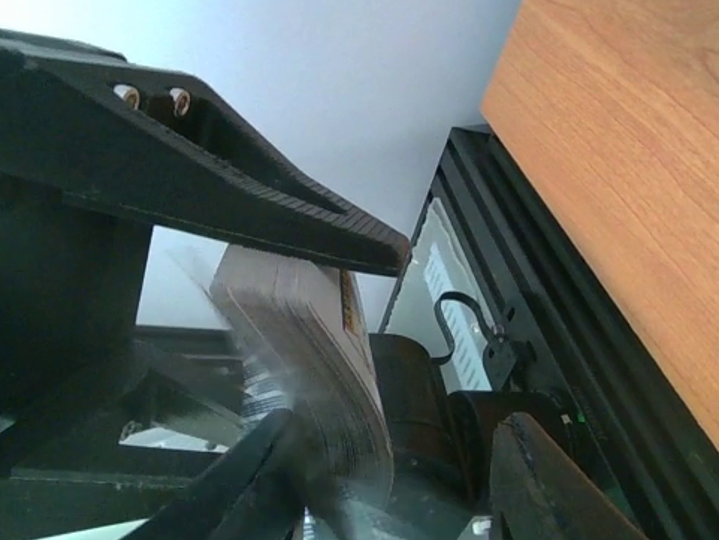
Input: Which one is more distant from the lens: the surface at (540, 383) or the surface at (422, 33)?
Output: surface at (422, 33)
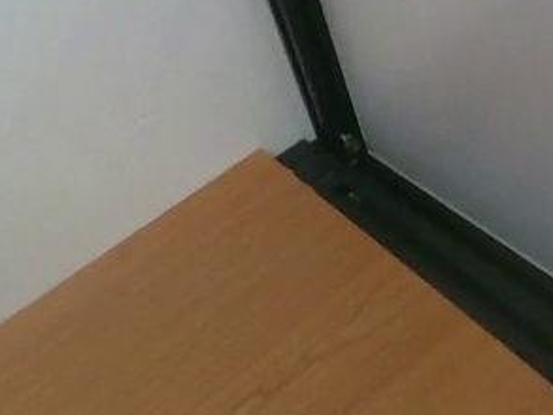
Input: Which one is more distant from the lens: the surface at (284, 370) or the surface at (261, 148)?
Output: surface at (261, 148)
